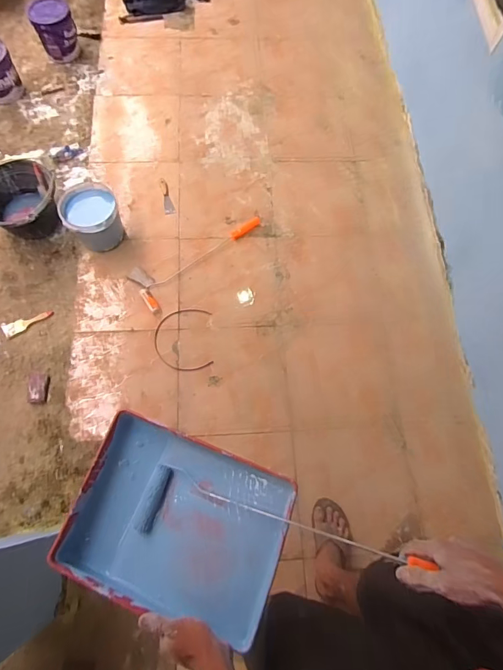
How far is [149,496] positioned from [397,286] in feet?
4.306

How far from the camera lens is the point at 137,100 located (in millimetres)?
2007

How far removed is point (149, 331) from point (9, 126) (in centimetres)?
123.6

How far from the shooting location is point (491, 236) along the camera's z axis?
1.371 meters

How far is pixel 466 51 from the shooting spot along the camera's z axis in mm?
1450

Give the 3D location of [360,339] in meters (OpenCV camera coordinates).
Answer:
(0.431, 0.018, 1.624)

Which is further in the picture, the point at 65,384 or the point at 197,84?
the point at 197,84

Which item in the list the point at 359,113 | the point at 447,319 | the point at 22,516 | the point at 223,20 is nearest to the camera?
the point at 22,516

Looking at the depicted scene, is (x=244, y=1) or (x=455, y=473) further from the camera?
(x=244, y=1)

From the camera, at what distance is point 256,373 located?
153.6cm

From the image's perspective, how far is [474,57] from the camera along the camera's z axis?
1405 mm

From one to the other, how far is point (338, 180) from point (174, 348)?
1.056 m

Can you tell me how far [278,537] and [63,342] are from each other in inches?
47.72

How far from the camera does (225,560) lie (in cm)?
69.7

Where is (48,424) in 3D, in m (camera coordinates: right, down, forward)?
(-0.728, 0.323, 1.477)

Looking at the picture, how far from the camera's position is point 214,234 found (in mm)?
1719

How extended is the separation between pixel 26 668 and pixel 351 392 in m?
1.347

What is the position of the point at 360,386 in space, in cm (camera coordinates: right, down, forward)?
(41.1, 19.5, 155.7)

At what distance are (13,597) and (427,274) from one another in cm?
179.1

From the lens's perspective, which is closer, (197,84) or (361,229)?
(361,229)

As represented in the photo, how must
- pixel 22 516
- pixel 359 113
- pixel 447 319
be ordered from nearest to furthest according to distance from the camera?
pixel 22 516 → pixel 447 319 → pixel 359 113

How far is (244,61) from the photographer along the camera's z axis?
2110mm

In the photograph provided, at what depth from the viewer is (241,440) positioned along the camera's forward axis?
1.469 meters
